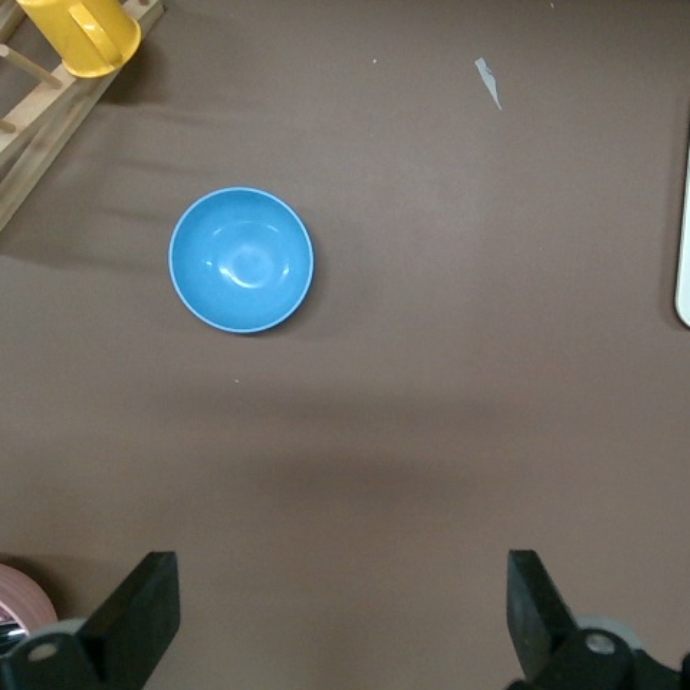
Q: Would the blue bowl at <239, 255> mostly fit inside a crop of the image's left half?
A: yes
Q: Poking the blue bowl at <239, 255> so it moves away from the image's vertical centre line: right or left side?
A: right
